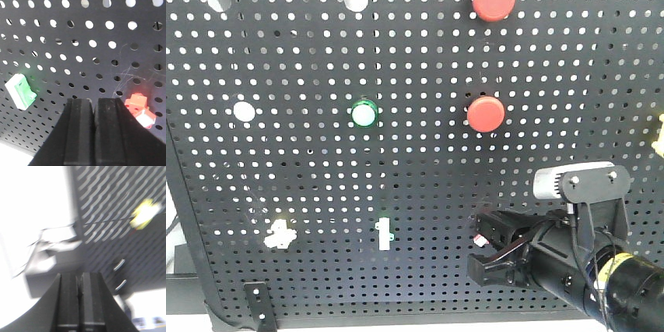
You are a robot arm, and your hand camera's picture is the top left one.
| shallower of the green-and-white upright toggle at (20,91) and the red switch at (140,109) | The red switch. |
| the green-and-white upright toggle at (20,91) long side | 3.9 cm. |
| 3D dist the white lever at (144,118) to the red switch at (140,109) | 0.8 cm. |
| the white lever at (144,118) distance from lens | 17.8 cm. |
